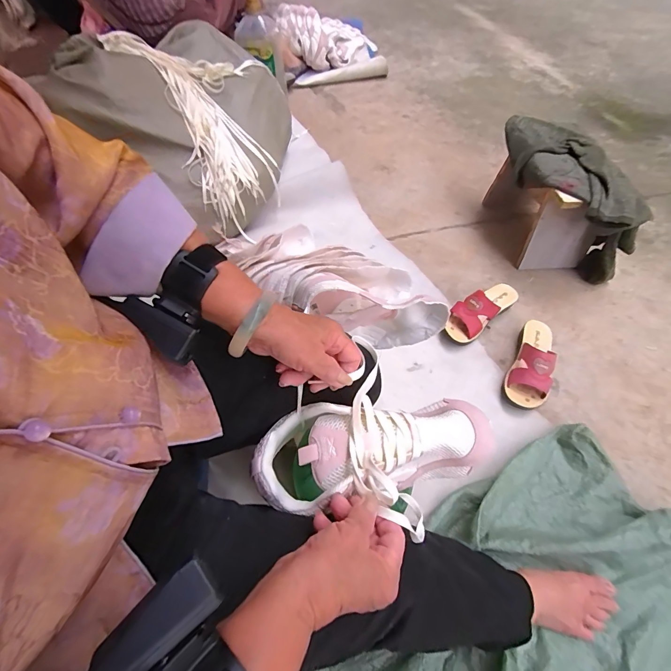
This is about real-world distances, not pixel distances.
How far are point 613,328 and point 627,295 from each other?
0.415ft

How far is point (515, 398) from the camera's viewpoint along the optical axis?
2.427ft

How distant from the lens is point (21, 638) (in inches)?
6.80

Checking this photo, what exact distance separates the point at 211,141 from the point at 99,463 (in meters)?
0.900

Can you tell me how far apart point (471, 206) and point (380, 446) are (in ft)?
3.257

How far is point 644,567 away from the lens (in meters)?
0.564

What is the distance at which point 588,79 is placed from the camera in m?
1.684

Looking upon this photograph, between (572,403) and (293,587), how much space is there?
0.747 meters

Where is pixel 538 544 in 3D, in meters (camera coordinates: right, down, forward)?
(0.328, 0.337, 0.575)

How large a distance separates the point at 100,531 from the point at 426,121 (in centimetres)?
163.3

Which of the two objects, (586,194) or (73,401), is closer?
(73,401)

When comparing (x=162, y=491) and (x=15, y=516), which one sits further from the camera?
(x=162, y=491)

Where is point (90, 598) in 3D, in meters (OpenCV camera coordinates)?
(-0.160, 0.172, 0.233)

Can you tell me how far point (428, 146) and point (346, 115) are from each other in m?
0.350

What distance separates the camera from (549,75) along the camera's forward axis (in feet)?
5.437

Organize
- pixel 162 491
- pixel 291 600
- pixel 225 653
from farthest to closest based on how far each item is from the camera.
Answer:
pixel 162 491, pixel 291 600, pixel 225 653

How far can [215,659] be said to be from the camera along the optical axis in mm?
194

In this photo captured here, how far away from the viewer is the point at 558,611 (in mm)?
520

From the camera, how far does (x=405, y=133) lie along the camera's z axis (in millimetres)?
1375

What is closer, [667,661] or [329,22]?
[667,661]

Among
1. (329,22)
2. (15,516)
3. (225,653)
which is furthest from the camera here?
(329,22)

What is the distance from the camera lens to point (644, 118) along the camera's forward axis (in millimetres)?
1497

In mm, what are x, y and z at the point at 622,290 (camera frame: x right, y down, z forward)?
(743, -117, 920)
